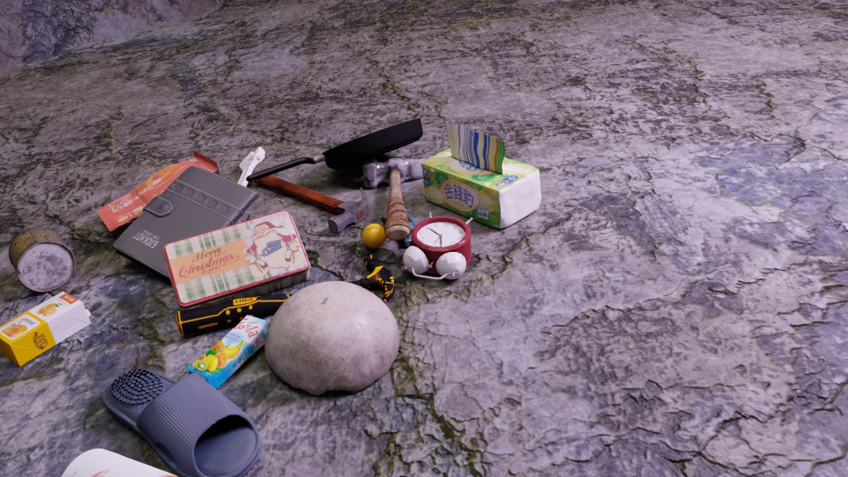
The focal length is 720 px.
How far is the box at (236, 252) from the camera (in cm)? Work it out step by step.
Edge pixels: (169, 277), (301, 239)
Actual size ~ 20.9 cm
Size in the image = sqrt((301 - 169)**2 + (277 - 239)**2) = 137 px
Distance = focal length * actual size / size in the image = 720 * 20.9 / 137 = 109.8 cm
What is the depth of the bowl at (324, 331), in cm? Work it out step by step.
Edge pixels: (266, 337), (400, 337)
Actual size ~ 17.3 cm
Size in the image = 400 - 266 = 134 px
Distance = focal length * actual size / size in the image = 720 * 17.3 / 134 = 93.0 cm
